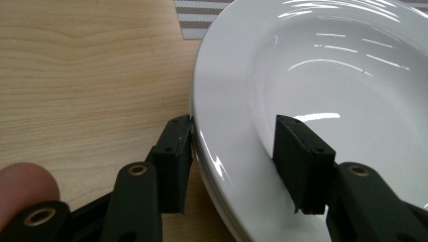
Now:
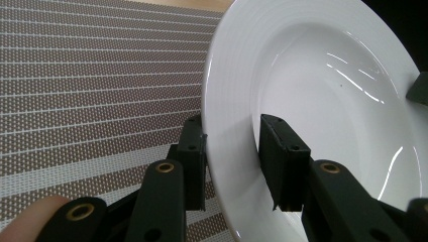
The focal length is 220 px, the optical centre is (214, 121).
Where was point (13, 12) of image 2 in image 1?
out of view
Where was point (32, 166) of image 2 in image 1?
out of view
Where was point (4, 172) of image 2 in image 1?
out of view
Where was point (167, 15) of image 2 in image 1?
out of view
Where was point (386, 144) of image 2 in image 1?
out of view
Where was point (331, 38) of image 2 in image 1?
out of view
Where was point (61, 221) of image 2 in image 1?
on the gripper
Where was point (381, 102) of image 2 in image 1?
out of view
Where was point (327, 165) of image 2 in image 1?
on the gripper
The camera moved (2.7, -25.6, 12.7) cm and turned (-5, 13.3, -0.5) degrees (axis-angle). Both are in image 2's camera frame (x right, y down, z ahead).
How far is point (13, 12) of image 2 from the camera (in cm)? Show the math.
Match in image 1: out of view, so can't triangulate
Depth by eye ≈ 16.1 cm
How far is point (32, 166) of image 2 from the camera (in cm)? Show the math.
Match in image 1: out of view, so can't triangulate
Depth by eye ≈ 12.3 cm
